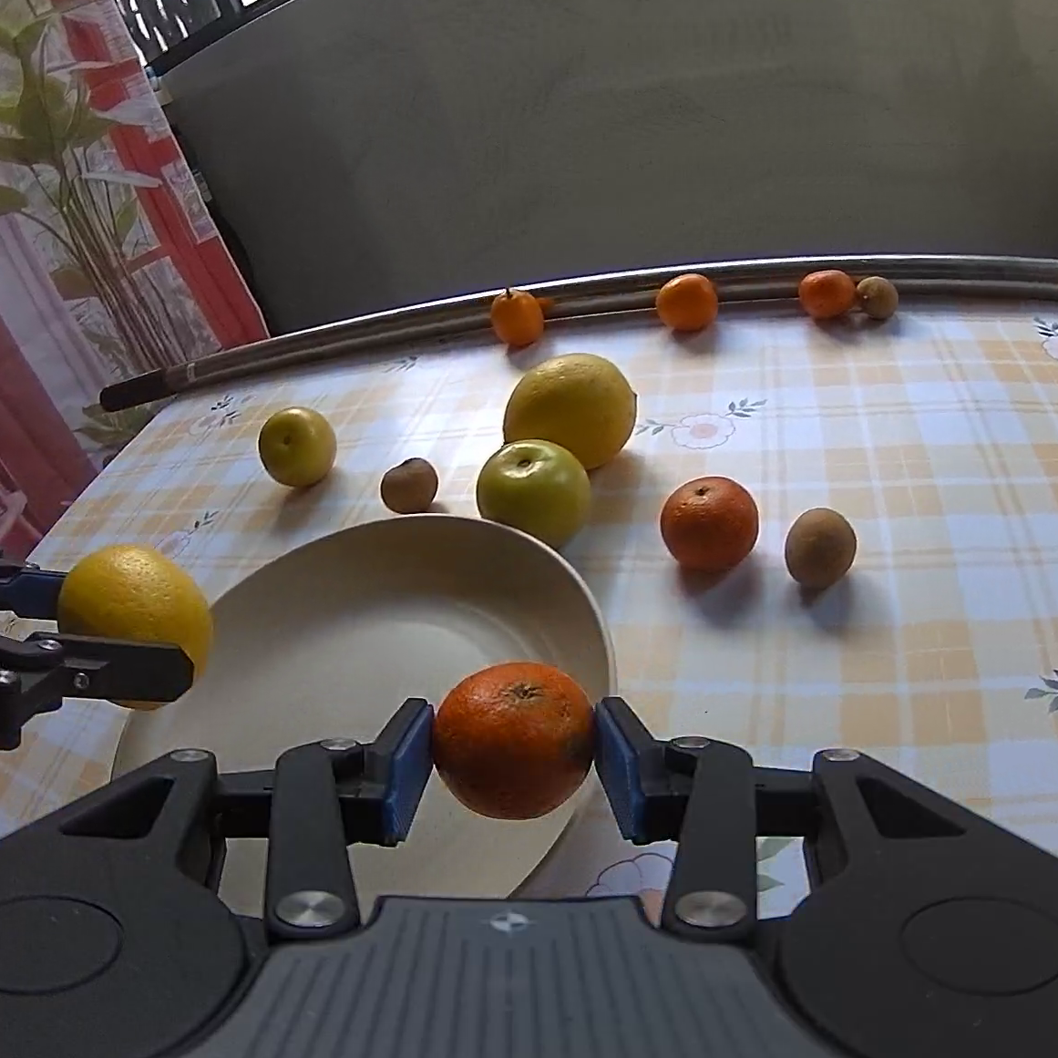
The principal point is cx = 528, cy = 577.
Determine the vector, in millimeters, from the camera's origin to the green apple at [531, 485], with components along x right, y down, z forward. (8, -25, 261)
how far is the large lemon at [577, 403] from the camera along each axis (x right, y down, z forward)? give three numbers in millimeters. (29, -63, 284)
